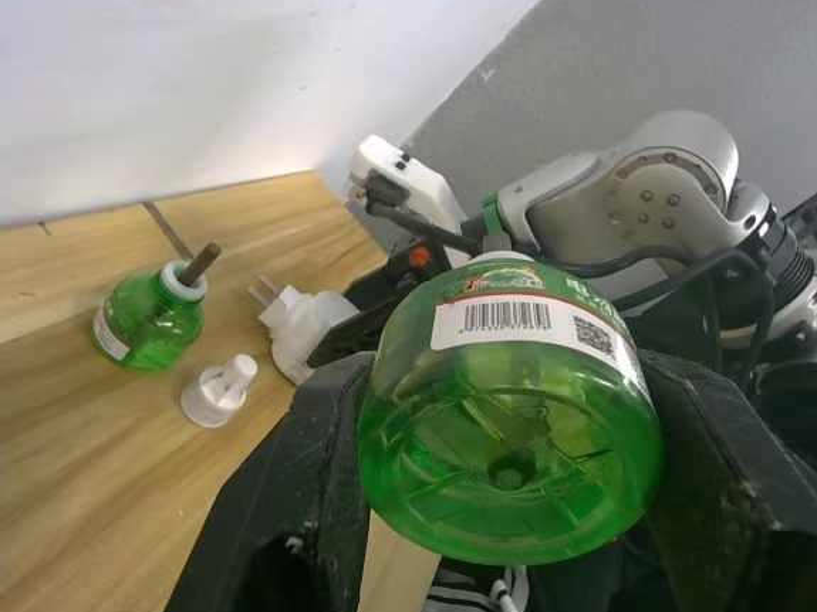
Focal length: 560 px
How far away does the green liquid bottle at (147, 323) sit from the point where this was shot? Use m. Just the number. 0.27
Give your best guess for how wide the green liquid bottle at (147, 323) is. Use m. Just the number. 0.04
